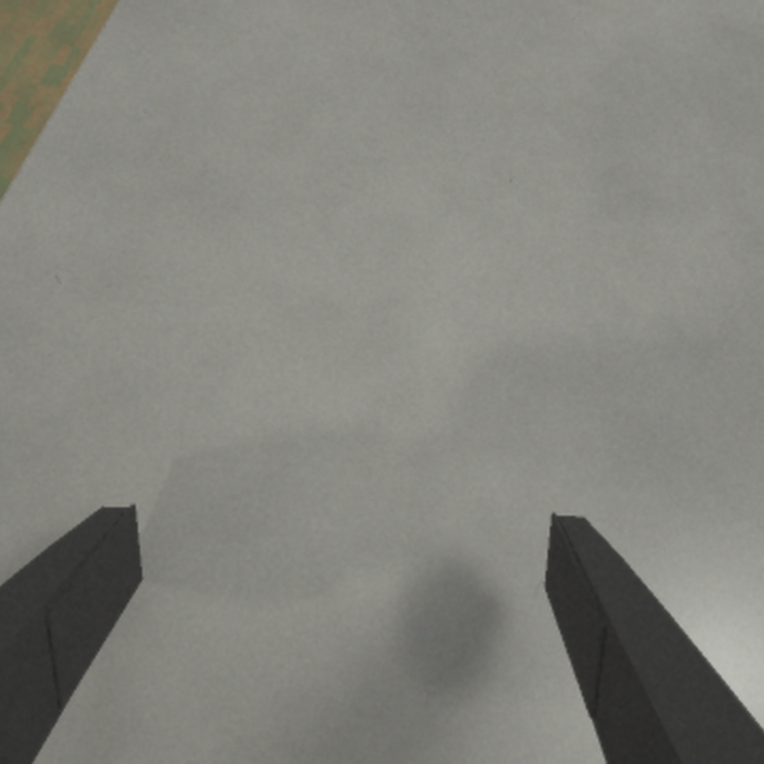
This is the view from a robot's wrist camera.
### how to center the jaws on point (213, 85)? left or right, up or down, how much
Go 1.6 inches left and 3.3 inches up.

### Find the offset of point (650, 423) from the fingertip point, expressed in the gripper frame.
You'd move 2.6 inches right, 0.3 inches up and 1.6 inches forward.

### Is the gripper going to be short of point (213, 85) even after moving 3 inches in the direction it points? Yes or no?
yes

